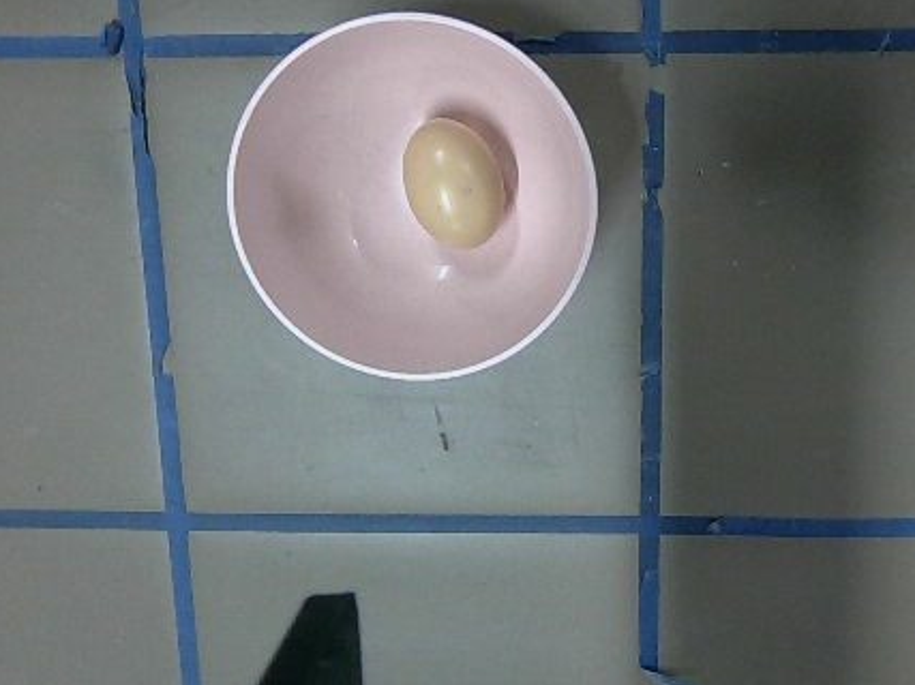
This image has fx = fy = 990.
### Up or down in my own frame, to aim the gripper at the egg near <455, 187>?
up

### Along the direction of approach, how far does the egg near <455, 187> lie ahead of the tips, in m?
0.275 m

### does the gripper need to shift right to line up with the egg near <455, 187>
no

